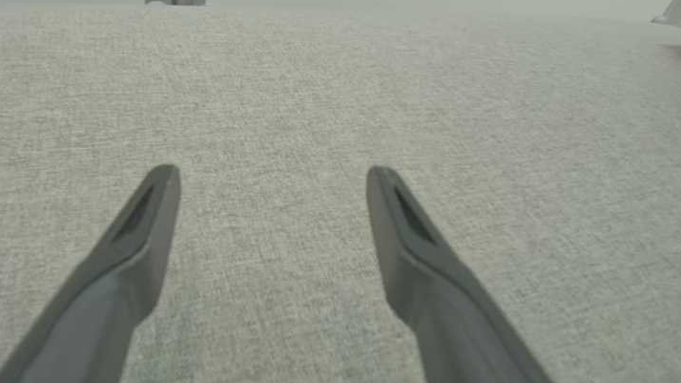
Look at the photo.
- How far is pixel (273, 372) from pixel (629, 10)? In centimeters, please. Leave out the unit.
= 106.7
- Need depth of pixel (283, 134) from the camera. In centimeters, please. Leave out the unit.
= 18.6
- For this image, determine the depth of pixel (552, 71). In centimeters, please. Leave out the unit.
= 30.3
